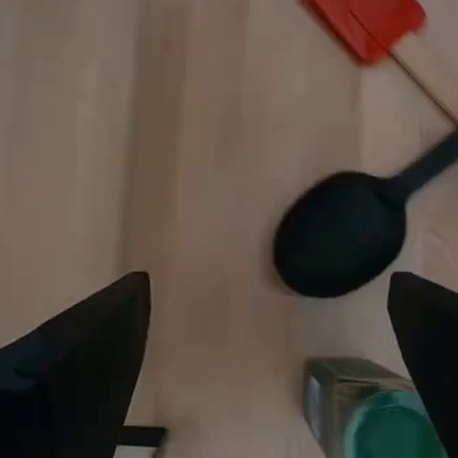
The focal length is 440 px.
To reach the black spoon at pixel <341, 233>, which vertical direction in the picture must the green lid at pixel <388, 430> travel?
up
Which way, right or left, must a person slide the black spoon at pixel <341, 233> in this image to put it in line with the gripper?
left
Answer farther or closer: relative to the camera, which way must the black spoon at pixel <341, 233> move to reach the green lid at pixel <388, 430>?
closer
Would the gripper be moving away from the green lid at pixel <388, 430> if it traveled left? (yes/no)
Yes.
